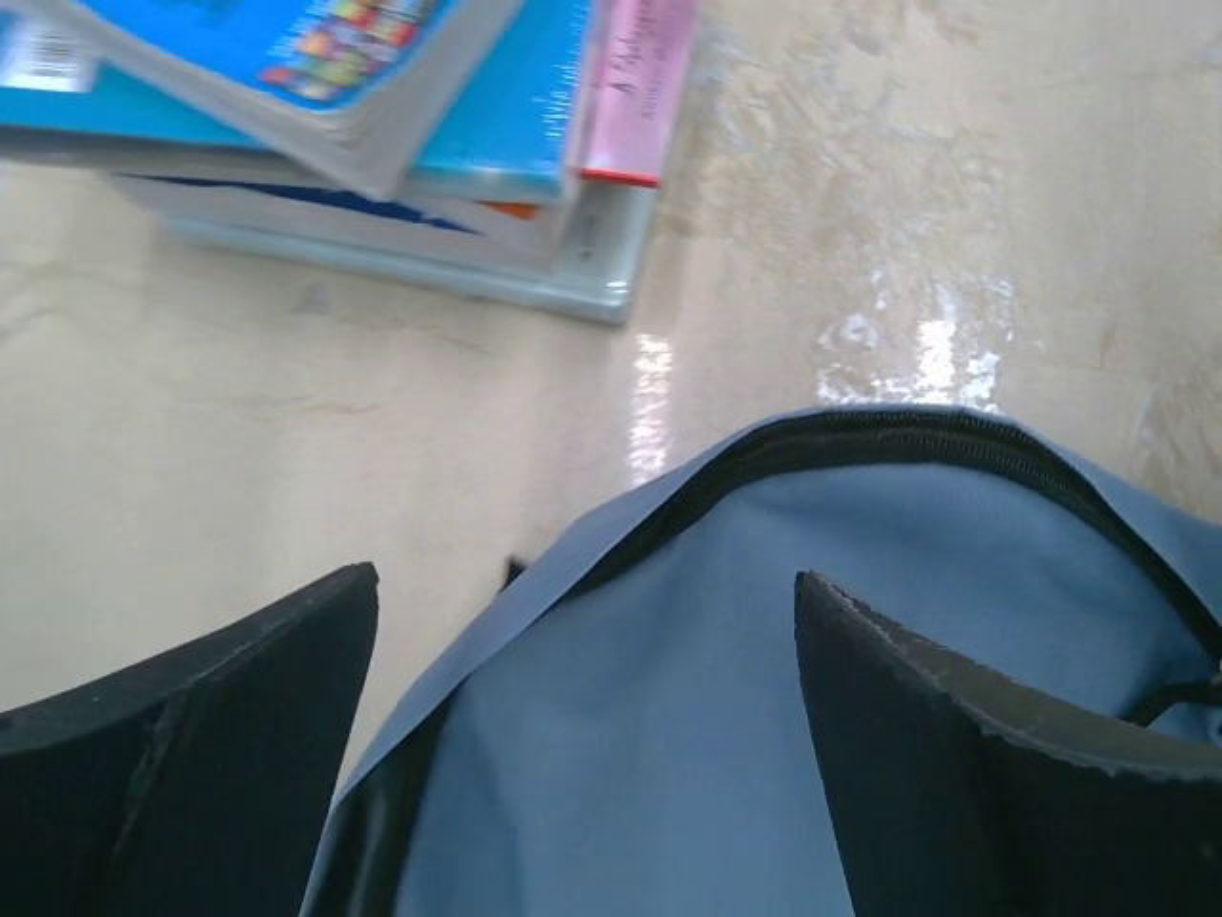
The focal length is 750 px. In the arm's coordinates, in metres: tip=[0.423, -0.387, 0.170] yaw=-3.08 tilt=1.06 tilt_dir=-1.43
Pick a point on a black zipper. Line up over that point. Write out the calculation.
Black zipper: pixel (837, 438)
Going straight down, the gripper lands at: (635, 602)
Error right in the image ≈ 0.061 m
Error up in the image ≈ 0.043 m
Image right, in the arm's axes = (cos(yaw), sin(yaw)) = (cos(-3.08), sin(-3.08)) = (-0.998, -0.062)
Image up, in the arm's axes = (-sin(yaw), cos(yaw)) = (0.062, -0.998)
Move = error right · image right + error up · image up = 0.061 · (-0.998, -0.062) + 0.043 · (0.062, -0.998) = (-0.058, -0.047) m
New position = tip + move = (0.423, -0.387) + (-0.058, -0.047) = (0.365, -0.434) m
Distance to move = √((-0.058)² + (-0.047)²) = 0.075 m
Lined up before moving (within 0.02 m)? 0.075 ≥ 0.02, so no
